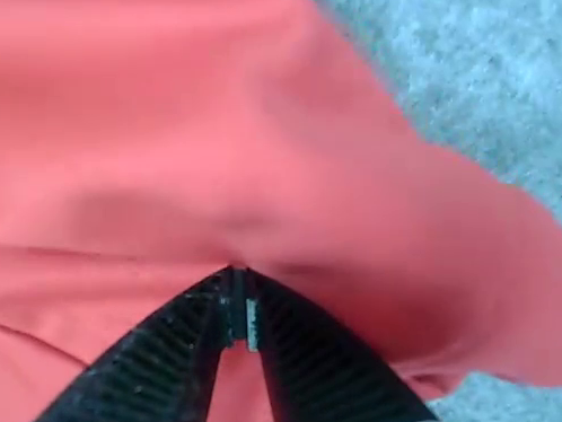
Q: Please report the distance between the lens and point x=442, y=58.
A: approximately 112 mm
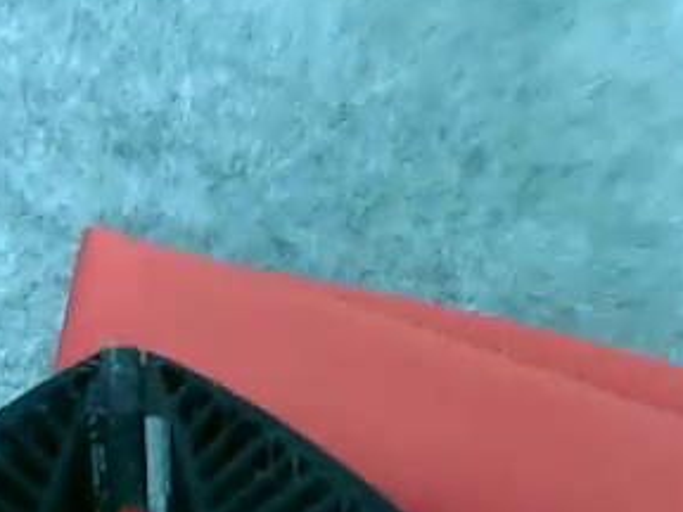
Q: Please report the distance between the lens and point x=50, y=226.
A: approximately 147 mm
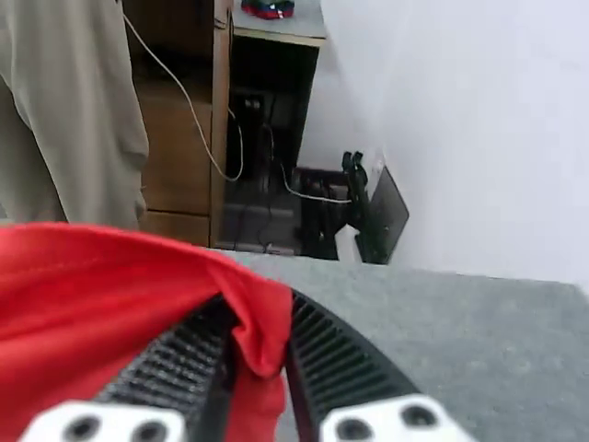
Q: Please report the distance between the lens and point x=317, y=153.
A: approximately 1651 mm
